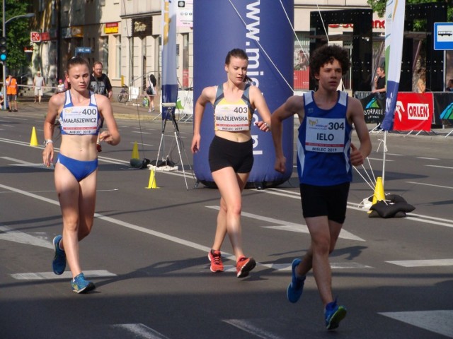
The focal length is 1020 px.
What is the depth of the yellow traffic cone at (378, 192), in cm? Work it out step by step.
Endpoints: (378, 176), (378, 201)
Actual size: about 32.0 cm
Size in pixels = 201 - 176 = 25 px
Depth = focal length * actual size / size in pixels = 1020 * 32.0 / 25 = 1305.6 cm
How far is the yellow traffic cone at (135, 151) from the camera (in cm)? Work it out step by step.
Endpoints: (135, 141), (135, 158)
Actual size: about 33.8 cm
Size in pixels = 158 - 141 = 17 px
Depth = focal length * actual size / size in pixels = 1020 * 33.8 / 17 = 2028.0 cm
